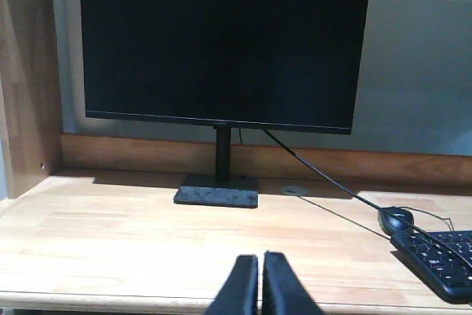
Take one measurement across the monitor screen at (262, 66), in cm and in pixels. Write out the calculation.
Physical size ≈ 53.7 cm
Endpoints: (84, 66), (359, 66)
Apparent size = 359 - 84 = 275 px
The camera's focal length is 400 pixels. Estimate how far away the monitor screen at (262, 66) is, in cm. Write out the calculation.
Distance = focal length · physical size / apparent size = 400 · 53.7 / 275 = 78.1 cm
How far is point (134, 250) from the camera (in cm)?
65.3
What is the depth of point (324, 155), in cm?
100.2
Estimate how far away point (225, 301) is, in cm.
8.9
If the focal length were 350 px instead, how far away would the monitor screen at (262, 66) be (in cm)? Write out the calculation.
Distance = focal length · physical size / apparent size = 350 · 53.7 / 275 = 68.3 cm
